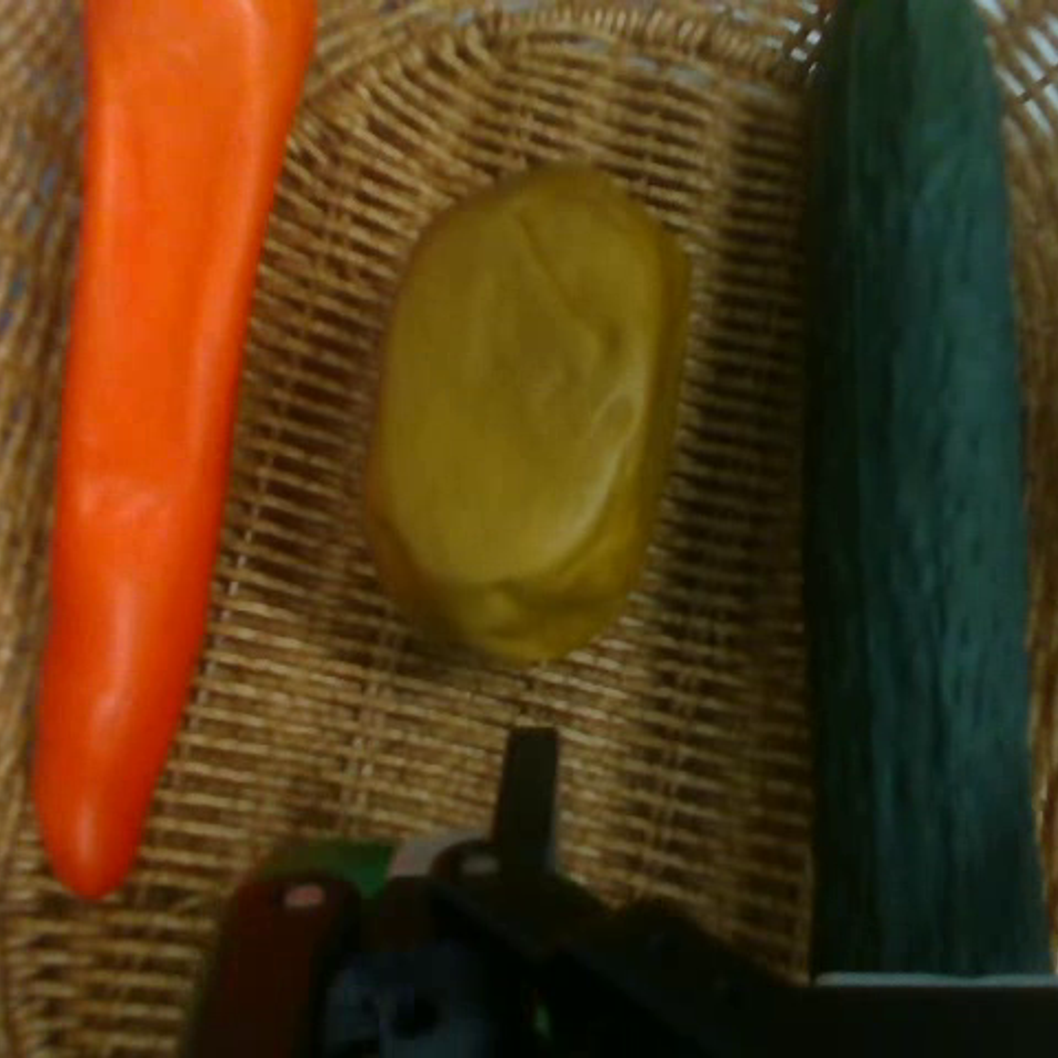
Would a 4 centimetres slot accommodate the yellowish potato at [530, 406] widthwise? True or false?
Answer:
False
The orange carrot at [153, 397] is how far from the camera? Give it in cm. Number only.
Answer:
22.8
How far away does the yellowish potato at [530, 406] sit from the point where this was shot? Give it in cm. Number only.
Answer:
21.6
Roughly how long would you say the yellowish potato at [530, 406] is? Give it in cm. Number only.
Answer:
8.8
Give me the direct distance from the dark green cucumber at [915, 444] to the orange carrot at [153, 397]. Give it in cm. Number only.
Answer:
12.9
